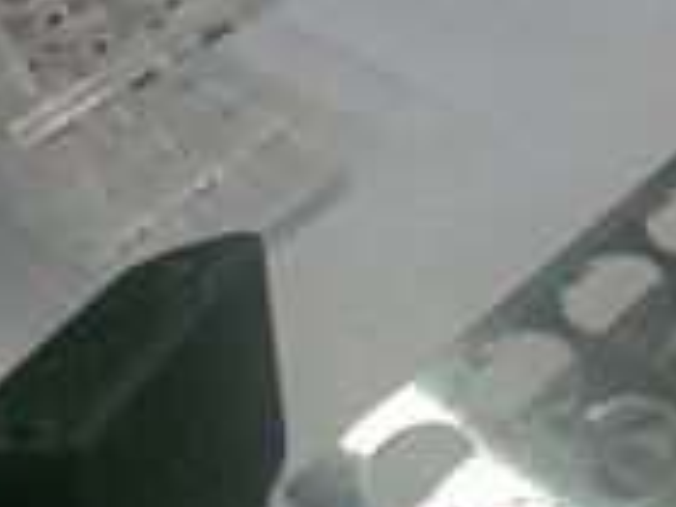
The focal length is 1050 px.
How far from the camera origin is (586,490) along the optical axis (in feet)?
0.513

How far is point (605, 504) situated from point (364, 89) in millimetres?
241

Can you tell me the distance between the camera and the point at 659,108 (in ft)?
1.060

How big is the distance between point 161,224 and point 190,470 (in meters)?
0.223

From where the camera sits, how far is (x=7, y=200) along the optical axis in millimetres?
379

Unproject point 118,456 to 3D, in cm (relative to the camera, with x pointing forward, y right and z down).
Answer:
(7.4, -1.4, 1.4)

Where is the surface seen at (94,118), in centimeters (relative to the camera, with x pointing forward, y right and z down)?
(27.9, -5.7, -3.3)

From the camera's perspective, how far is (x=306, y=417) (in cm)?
27.8

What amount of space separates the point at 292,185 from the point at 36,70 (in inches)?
3.22

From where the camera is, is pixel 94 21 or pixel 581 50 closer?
pixel 94 21

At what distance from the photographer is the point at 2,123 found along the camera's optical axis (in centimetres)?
27.9

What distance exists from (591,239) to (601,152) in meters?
0.133

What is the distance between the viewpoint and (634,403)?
0.164 m

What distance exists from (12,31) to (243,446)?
0.241 m

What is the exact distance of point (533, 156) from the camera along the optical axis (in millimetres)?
324

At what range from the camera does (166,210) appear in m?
0.303

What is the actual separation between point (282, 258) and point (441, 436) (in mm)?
159

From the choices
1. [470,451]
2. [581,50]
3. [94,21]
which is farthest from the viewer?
[581,50]

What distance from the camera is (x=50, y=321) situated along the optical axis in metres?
0.333

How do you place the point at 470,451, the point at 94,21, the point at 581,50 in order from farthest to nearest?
the point at 581,50 → the point at 94,21 → the point at 470,451

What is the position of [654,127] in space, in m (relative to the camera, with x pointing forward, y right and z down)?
(0.318, 0.098, -0.040)

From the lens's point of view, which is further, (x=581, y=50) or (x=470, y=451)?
(x=581, y=50)
